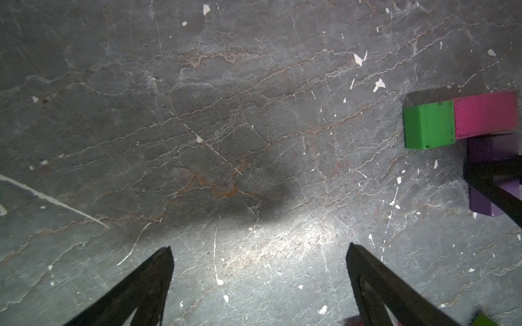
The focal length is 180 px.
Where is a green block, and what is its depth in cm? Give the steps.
Location: (428, 119)
Edges: (427, 104), (431, 147)
Size in pixels = √((431 − 427)² + (147 − 104)²) = 43 px
Real size ≈ 3.0 cm
Depth = focal length × real size / size in pixels = 180 × 3.0 / 43 = 12.6 cm
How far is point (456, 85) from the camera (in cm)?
15.1
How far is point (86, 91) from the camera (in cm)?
11.0
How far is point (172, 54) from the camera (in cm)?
11.7
